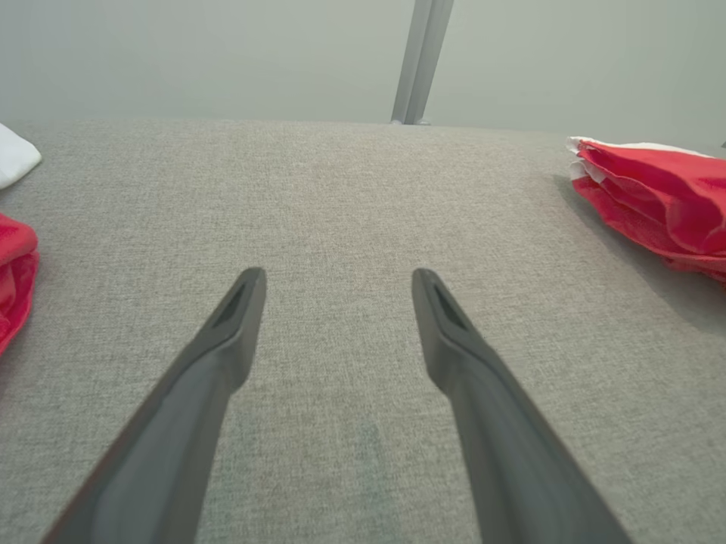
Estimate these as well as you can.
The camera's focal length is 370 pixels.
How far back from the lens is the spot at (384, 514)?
roughly 125 millimetres
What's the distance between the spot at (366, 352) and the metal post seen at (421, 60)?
roughly 630 millimetres
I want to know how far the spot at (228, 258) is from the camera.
roughly 186 millimetres
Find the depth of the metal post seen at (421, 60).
roughly 638 millimetres
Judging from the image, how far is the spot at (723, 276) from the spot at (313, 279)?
roughly 247 millimetres
